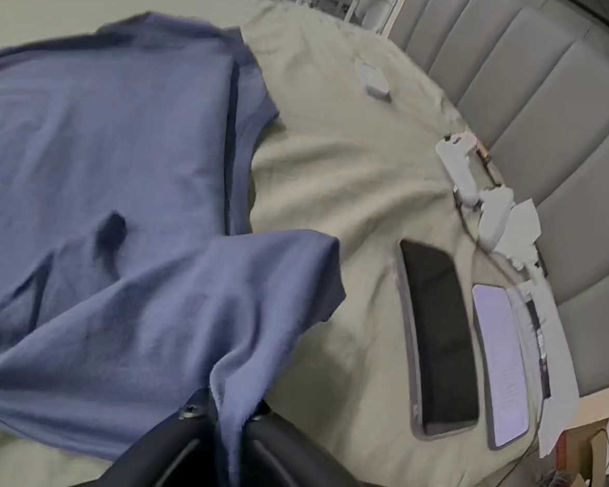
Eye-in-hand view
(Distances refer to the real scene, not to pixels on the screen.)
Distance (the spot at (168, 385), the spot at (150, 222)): 11 cm.
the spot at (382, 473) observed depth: 15 cm.
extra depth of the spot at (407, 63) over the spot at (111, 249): 55 cm.
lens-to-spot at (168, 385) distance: 12 cm.
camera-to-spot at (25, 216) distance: 14 cm.
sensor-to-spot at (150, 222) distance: 17 cm.
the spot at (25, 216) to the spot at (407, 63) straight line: 89 cm.
